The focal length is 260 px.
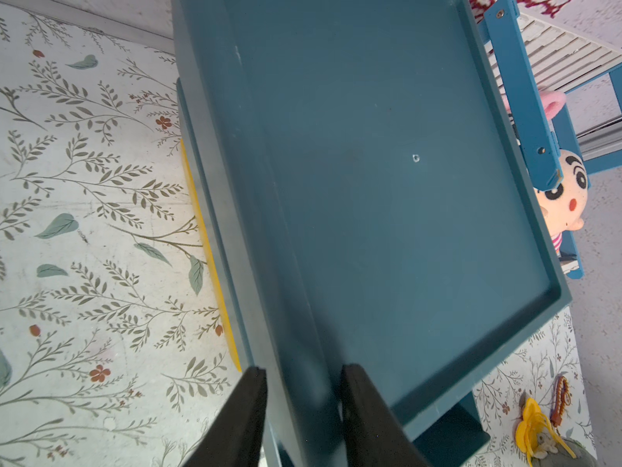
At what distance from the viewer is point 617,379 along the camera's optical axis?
54.9 cm

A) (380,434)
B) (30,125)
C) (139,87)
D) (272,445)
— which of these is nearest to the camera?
(380,434)

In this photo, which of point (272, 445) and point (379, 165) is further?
point (379, 165)

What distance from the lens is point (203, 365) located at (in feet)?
0.89

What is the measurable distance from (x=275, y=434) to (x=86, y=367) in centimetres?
24.0

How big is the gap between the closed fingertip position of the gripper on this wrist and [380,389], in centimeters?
2.8

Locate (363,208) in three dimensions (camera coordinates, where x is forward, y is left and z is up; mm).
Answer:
(115, -23, 10)

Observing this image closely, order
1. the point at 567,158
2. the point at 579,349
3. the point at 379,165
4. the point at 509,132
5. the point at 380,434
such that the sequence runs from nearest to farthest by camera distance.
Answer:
the point at 380,434
the point at 379,165
the point at 509,132
the point at 567,158
the point at 579,349

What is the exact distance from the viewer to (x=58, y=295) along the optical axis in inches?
9.20

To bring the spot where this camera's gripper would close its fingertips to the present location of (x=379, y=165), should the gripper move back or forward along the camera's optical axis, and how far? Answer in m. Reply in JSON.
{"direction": "forward", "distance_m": 0.027}

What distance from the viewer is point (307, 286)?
95 millimetres

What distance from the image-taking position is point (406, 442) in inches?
2.56

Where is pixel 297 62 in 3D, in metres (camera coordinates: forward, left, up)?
(0.113, 0.006, 0.069)

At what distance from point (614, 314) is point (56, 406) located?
0.93 metres

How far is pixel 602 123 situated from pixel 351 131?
30.75 inches

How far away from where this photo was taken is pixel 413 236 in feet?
0.40

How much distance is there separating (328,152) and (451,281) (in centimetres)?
8.4

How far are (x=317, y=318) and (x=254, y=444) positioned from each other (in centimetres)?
3.9

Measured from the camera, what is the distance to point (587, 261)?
1.967 feet

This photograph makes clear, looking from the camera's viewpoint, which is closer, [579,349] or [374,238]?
[374,238]

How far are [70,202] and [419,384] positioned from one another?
0.32m

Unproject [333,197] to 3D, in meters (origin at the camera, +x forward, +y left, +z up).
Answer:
(0.109, -0.009, 0.014)

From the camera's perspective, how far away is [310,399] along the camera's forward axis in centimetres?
8.1

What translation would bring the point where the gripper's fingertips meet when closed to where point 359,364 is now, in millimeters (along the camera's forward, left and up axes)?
(2, -18, 4)

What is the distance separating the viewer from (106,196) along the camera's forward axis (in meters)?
0.26

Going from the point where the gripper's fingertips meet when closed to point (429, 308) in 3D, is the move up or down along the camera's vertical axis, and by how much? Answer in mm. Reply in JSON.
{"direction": "up", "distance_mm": 18}

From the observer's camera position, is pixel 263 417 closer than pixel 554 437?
Yes
